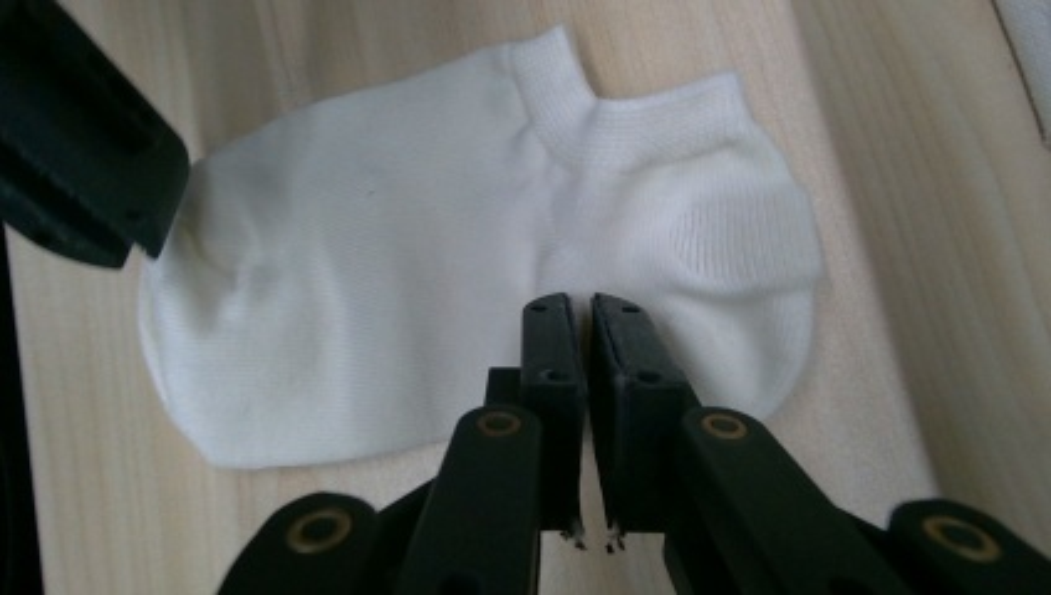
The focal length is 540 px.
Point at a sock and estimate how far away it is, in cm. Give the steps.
Pixel: (410, 249)
Endpoints: (138, 277), (809, 207)
Size in pixels = sqrt((809 - 138)^2 + (277 - 207)^2) = 675 px
Physical size ≈ 15.9 cm
Depth = focal length * physical size / size in pixels = 540 * 15.9 / 675 = 12.7 cm
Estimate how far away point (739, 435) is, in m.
0.066
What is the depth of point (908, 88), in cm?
11.3
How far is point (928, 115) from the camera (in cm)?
11.2
